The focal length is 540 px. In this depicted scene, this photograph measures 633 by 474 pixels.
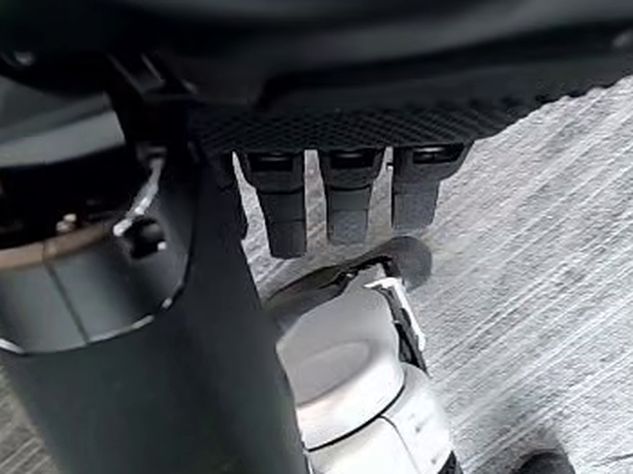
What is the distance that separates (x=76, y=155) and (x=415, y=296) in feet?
1.76

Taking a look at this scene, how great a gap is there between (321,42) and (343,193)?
0.11 m

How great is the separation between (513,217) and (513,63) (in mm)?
540

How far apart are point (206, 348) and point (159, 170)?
0.02 meters

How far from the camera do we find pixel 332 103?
0.217 ft

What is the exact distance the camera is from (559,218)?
22.33 inches

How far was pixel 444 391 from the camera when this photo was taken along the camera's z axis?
57.6 cm

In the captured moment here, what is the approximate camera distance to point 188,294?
65 mm

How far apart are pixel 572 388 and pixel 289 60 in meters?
0.61

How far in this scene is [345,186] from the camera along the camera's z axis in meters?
0.16

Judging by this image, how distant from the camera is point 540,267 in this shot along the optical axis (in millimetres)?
570

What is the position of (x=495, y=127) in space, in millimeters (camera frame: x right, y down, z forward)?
(26, -16, 84)

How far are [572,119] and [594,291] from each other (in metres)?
0.17

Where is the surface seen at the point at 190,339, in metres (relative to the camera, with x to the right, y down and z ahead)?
(-0.016, 0.013, 0.067)

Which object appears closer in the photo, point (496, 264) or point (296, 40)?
point (296, 40)

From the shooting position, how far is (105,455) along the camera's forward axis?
0.07 m

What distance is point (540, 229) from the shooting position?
56.8 centimetres

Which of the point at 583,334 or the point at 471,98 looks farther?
the point at 583,334

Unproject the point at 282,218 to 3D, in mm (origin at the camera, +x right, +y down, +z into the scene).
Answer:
(-12, -6, 187)

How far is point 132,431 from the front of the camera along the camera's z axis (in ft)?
0.22
